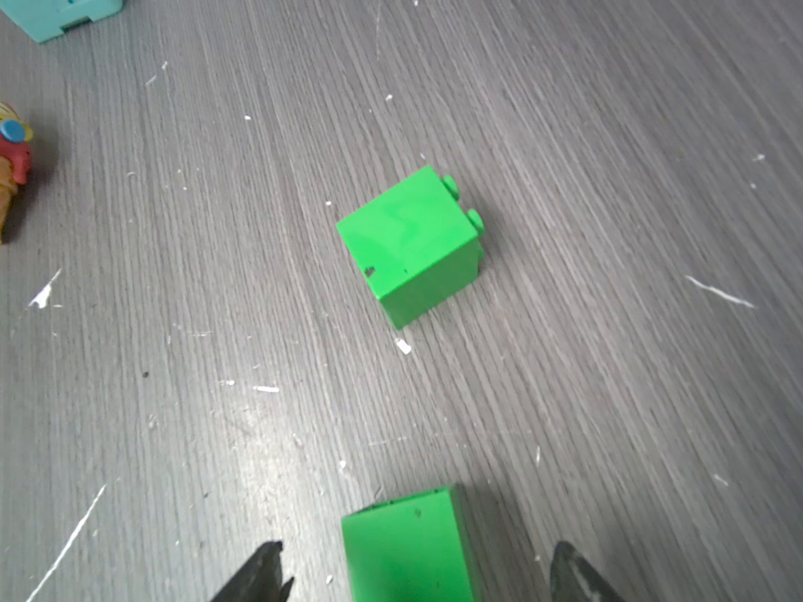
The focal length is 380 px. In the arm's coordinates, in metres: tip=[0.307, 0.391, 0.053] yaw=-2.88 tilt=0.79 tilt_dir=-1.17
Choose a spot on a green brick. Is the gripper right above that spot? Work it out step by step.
Green brick: pixel (414, 587)
Where the gripper would land: (426, 555)
Gap right in the image ≈ -0.003 m
Gap up in the image ≈ -0.007 m
Image right, in the arm's axes = (cos(yaw), sin(yaw)) = (cos(-2.88), sin(-2.88)) = (-0.966, -0.259)
Image up, in the arm's axes = (-sin(yaw), cos(yaw)) = (0.259, -0.966)
Move = gap right × image right + gap up × image up = -0.003 × (-0.966, -0.259) + (-0.007) × (0.259, -0.966) = (0.001, 0.008) m
Target = tip + move = (0.307, 0.391) + (0.001, 0.008) = (0.308, 0.399) m
Distance to move = √(0.001² + 0.008²) = 0.008 m
Lined up (within 0.02 m)? 0.008 < 0.02, so yes
